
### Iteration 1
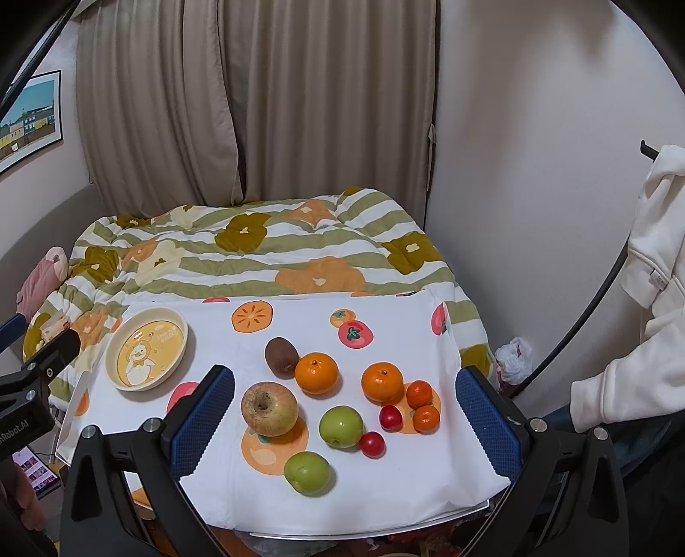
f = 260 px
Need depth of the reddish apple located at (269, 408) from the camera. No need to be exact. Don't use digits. twenty-eight centimetres

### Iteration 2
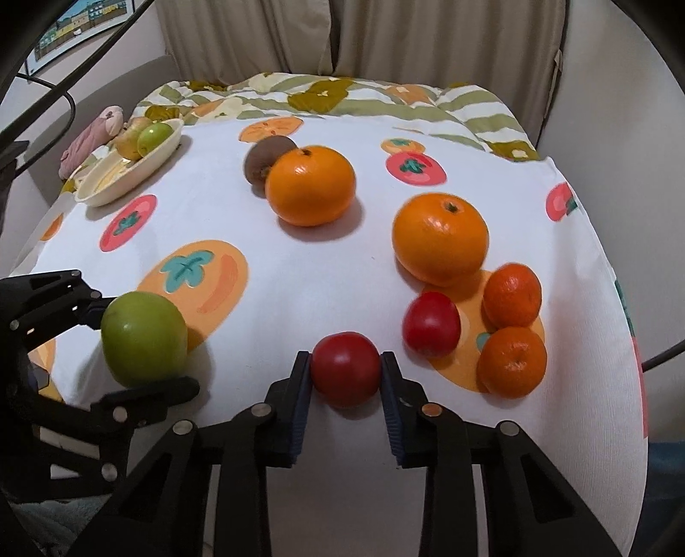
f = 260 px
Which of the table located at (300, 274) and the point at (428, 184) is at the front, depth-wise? the table located at (300, 274)
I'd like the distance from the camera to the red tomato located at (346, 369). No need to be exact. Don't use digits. ten centimetres
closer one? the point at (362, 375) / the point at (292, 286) the point at (362, 375)

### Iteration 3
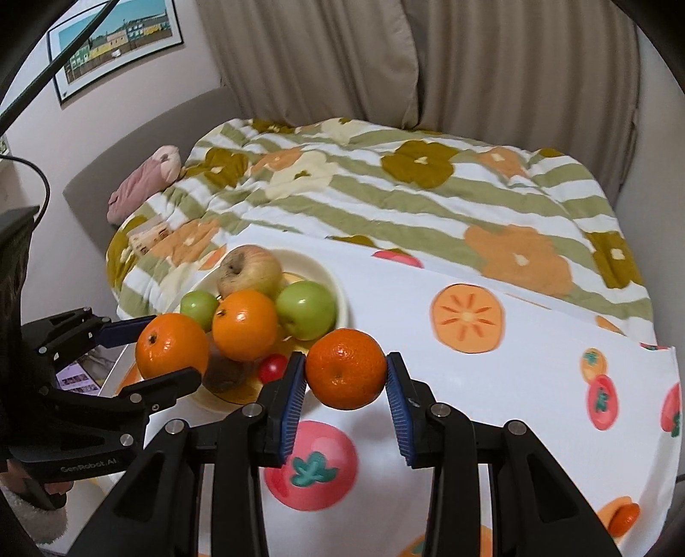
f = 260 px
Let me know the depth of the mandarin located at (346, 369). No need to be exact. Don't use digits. ten centimetres
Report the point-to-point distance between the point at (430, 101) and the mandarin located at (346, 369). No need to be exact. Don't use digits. one hundred fourteen centimetres
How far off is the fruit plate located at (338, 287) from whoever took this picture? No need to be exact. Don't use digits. twenty-five centimetres
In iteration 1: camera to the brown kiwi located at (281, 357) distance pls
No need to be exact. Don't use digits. thirty-six centimetres

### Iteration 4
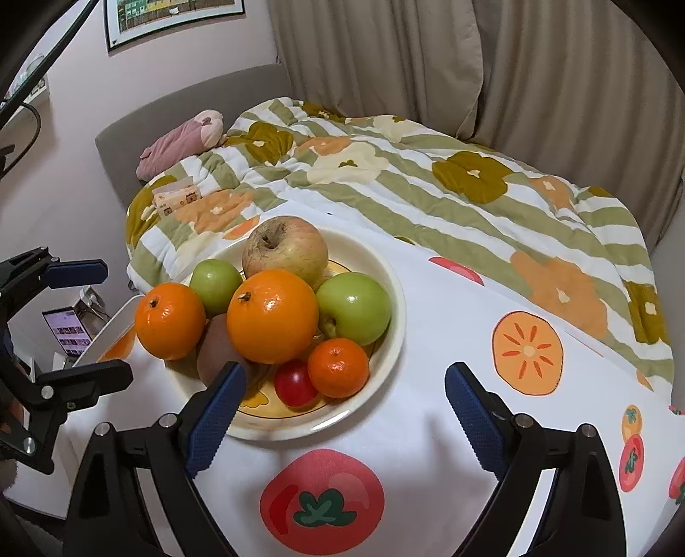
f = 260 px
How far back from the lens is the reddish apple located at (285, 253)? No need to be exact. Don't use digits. eighteen centimetres
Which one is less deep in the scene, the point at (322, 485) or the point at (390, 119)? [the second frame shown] the point at (322, 485)

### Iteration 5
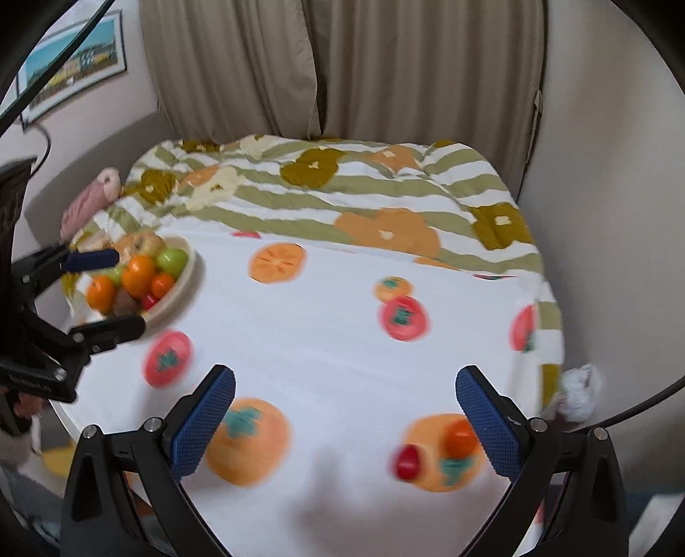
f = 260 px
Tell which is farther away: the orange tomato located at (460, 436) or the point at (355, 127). the point at (355, 127)
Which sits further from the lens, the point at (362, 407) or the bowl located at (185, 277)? the bowl located at (185, 277)
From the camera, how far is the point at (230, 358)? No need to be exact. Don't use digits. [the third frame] twenty centimetres
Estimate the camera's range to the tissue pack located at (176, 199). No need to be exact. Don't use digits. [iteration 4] sixty-five centimetres
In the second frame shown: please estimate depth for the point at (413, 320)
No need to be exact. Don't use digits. twelve centimetres
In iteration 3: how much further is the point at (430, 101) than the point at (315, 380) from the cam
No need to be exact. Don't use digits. seventy-two centimetres
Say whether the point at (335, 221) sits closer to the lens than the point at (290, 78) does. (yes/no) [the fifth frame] yes
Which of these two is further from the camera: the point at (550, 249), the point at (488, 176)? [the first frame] the point at (488, 176)
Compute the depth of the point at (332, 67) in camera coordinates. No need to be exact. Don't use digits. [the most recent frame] eighty-three centimetres
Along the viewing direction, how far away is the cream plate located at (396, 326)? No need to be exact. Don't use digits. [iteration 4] seventeen centimetres
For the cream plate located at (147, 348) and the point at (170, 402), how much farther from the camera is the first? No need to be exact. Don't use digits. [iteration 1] seven centimetres
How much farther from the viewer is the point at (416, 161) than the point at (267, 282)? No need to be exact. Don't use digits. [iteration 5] sixty-three centimetres
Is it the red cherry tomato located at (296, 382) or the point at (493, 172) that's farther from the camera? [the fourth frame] the point at (493, 172)
